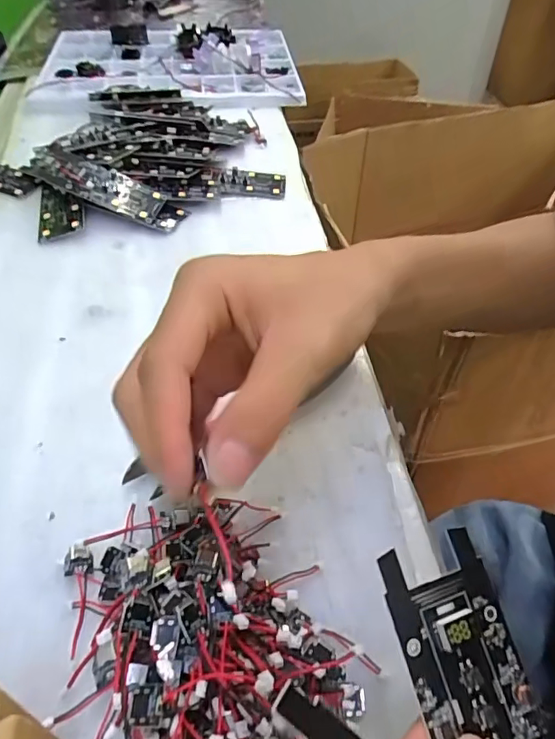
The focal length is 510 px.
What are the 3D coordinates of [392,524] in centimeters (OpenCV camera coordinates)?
(5.8, 7.9, 25.8)

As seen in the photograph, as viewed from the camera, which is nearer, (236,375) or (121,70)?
(236,375)

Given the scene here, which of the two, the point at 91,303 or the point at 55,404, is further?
the point at 91,303

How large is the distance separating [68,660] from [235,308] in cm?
15.9

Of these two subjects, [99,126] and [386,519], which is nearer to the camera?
[386,519]

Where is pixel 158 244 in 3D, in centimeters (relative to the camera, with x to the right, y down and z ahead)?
(-9.8, -10.3, 42.0)

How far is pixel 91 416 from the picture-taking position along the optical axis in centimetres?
29.3

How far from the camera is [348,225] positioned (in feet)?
2.816

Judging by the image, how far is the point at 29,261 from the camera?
397 mm

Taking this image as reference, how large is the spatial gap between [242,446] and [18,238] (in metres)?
0.343

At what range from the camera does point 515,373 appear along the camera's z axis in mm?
525

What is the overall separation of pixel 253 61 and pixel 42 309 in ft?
1.649

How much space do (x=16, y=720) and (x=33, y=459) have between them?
161 mm

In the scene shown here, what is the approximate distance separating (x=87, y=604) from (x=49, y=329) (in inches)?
7.72

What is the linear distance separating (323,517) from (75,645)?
124 mm

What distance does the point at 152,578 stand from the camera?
0.208 m

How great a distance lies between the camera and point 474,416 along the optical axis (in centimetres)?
56.5

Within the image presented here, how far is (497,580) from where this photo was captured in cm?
36.5

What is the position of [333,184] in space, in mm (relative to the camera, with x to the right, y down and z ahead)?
(85, -282, 776)

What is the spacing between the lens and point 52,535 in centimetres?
24.9

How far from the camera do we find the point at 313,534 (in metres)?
0.252

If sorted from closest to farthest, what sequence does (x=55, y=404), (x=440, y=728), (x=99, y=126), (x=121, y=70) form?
(x=440, y=728) → (x=55, y=404) → (x=99, y=126) → (x=121, y=70)

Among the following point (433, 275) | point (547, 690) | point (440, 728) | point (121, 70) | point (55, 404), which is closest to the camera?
point (440, 728)
